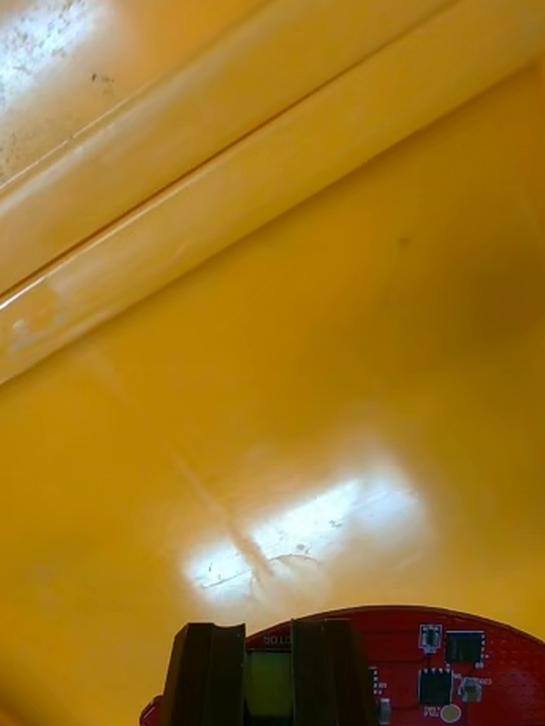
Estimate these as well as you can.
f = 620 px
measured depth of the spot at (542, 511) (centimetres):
22.8
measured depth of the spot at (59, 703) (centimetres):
27.7
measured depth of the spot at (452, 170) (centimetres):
17.5
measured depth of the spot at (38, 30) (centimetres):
15.9
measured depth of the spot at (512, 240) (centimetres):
18.3
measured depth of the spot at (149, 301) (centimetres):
19.2
